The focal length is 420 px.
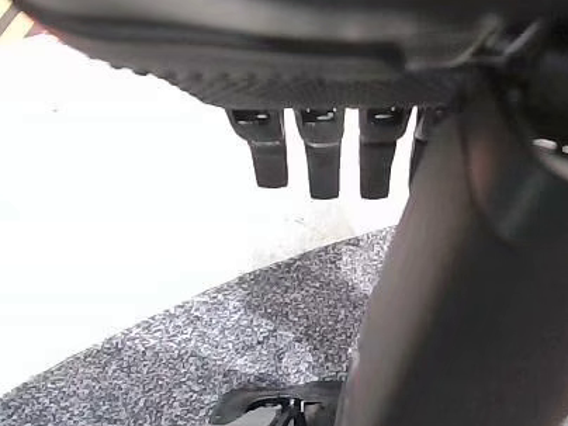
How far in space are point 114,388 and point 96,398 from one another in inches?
0.75

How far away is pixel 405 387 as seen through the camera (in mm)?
75

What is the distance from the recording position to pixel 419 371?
7.1cm

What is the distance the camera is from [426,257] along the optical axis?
0.065 metres

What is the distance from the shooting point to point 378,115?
137 mm

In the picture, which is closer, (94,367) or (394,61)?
(394,61)

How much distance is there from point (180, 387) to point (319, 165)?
0.381 m

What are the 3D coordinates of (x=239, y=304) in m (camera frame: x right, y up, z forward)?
(-0.048, -0.102, 0.485)

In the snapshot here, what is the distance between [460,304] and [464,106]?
0.030 meters

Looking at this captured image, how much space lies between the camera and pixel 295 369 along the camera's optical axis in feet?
1.522

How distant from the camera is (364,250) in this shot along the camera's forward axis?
1.625ft

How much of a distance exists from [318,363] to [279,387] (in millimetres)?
48

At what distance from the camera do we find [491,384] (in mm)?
66

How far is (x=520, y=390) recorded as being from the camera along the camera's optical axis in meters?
0.064

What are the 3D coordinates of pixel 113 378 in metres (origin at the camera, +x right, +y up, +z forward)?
(-0.174, -0.173, 0.477)

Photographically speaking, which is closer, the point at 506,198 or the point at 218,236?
the point at 506,198

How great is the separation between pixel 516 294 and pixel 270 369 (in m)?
0.442

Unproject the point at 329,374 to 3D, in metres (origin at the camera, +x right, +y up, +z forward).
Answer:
(0.050, -0.177, 0.459)

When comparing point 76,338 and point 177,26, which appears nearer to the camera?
point 177,26

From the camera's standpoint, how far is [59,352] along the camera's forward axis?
1.597ft

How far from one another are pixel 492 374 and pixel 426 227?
1.05 inches
